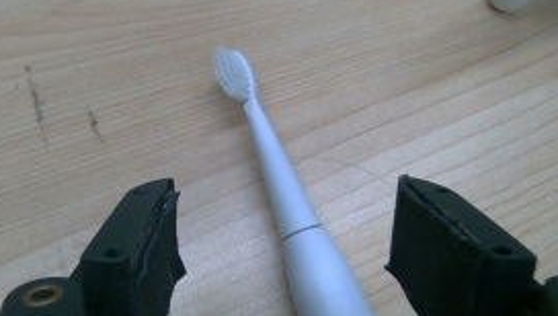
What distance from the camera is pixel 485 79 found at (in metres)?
0.21

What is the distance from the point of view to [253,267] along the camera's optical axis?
166mm

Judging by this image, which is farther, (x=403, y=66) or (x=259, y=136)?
(x=403, y=66)

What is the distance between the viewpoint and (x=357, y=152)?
190 millimetres

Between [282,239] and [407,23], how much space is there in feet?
0.41

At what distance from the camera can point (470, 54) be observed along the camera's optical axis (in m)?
0.22

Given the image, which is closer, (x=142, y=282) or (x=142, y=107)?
(x=142, y=282)

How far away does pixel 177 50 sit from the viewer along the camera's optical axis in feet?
0.66

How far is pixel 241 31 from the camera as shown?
20.9 cm

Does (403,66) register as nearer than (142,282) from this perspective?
No

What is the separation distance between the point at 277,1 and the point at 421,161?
10.0 cm

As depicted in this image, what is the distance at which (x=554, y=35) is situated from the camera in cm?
22.6

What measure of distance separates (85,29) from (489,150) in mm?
186

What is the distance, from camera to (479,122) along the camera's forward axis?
7.97 inches

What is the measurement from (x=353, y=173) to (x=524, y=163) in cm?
7.3

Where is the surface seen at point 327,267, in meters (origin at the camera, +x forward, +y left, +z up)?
(0.148, -0.016, -0.037)

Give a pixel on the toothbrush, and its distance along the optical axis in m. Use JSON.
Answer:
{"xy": [319, 288], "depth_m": 0.146}

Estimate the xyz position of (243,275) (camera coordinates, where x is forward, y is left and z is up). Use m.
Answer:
(0.164, 0.014, -0.044)
